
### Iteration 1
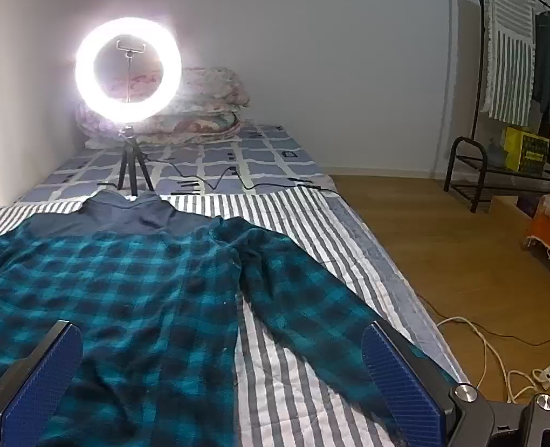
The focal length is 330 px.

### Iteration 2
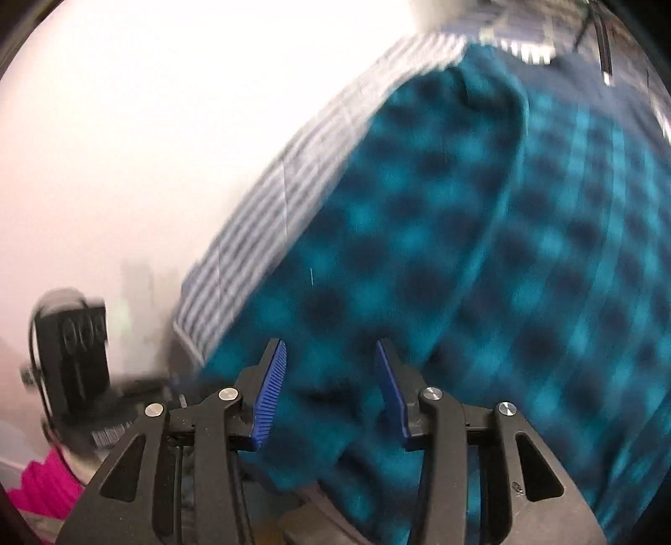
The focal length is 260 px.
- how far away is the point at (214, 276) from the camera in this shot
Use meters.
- 0.335 m
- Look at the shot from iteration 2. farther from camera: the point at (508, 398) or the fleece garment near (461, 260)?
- the fleece garment near (461, 260)
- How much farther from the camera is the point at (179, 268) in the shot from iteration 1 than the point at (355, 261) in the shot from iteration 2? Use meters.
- 0.273 m
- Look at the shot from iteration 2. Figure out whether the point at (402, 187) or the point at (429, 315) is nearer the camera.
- the point at (429, 315)
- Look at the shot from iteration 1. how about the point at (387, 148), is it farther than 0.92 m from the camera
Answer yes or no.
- yes
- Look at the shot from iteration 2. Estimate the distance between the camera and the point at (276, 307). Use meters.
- 0.253 m
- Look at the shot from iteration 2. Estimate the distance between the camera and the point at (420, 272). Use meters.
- 0.189 m
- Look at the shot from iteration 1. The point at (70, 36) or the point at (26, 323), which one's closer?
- the point at (26, 323)
